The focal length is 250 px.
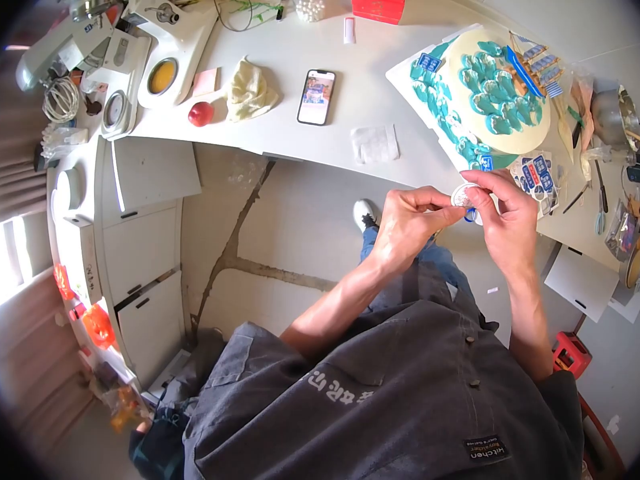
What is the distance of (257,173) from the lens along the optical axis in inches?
53.65

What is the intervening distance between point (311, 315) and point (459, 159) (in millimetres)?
395

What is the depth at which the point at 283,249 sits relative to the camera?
1.514 metres

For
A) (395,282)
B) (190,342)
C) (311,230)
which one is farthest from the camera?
(190,342)

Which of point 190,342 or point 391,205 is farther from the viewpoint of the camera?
point 190,342

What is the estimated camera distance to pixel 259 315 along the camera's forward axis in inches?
66.00

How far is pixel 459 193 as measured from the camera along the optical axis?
255 millimetres

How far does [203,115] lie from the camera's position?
534 millimetres

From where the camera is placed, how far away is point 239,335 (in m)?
0.338

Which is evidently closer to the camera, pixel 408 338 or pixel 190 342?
pixel 408 338

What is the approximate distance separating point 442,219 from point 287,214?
48.32 inches

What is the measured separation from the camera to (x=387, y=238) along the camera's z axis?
0.930 feet

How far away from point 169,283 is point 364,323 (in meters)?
1.499

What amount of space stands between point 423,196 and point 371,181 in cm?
106.3

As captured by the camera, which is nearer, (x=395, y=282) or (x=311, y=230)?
(x=395, y=282)

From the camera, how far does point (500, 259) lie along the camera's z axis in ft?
0.725

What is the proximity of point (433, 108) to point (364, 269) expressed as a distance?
0.341 metres

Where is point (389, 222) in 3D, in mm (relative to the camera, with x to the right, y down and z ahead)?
(83, -20, 284)

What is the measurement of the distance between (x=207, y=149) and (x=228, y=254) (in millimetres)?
693

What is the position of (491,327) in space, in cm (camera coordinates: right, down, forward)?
(38.5, 20.5, 43.5)

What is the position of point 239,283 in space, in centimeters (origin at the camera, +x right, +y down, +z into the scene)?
(-58.6, 31.5, 171.6)

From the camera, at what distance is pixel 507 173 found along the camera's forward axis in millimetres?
221

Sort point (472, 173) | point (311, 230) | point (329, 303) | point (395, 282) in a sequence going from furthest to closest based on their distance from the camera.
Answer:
point (311, 230)
point (395, 282)
point (329, 303)
point (472, 173)
